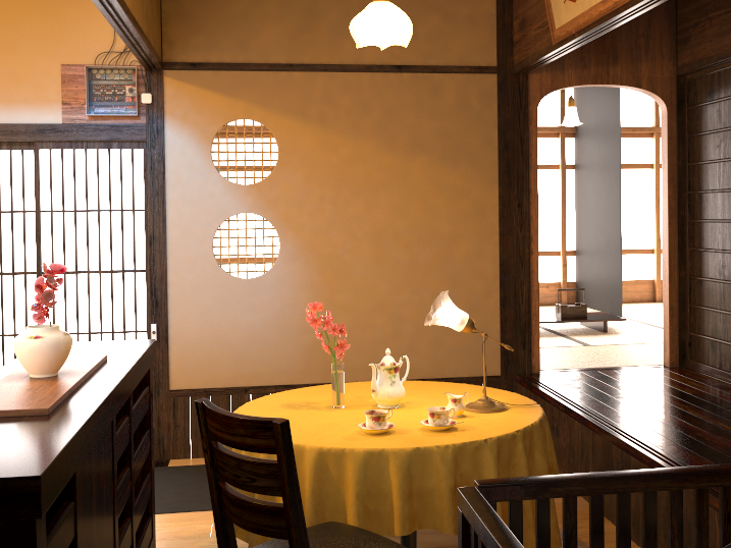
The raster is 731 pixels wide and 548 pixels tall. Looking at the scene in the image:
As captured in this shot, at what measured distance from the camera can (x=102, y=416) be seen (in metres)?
2.76

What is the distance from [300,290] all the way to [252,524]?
320cm

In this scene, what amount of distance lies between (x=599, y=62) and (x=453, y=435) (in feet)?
11.5

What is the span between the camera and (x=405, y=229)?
5882 mm

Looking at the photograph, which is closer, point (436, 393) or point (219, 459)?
point (219, 459)

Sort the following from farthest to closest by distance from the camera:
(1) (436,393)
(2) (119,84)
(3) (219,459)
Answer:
(2) (119,84)
(1) (436,393)
(3) (219,459)

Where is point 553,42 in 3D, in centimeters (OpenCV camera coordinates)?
(106, -131, 501)

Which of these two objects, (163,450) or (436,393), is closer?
(436,393)

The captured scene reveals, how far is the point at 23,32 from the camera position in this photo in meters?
5.53

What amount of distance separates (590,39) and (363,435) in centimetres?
256

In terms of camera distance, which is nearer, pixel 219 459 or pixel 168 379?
pixel 219 459

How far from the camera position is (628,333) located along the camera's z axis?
26.0ft

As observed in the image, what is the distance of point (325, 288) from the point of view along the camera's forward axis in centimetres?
585

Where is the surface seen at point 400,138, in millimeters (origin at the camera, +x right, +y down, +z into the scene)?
(226, -885, 5839)

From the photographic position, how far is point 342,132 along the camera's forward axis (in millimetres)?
5794

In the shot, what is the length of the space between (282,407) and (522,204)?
105 inches

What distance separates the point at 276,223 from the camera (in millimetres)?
5784

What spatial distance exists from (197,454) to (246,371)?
0.60 m

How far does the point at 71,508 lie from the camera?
241 cm

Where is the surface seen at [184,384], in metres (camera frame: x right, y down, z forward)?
(-1.14, 0.69, 5.78)

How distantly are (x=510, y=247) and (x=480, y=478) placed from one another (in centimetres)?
285

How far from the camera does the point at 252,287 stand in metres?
5.79

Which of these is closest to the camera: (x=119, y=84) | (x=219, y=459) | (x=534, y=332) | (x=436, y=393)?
(x=219, y=459)
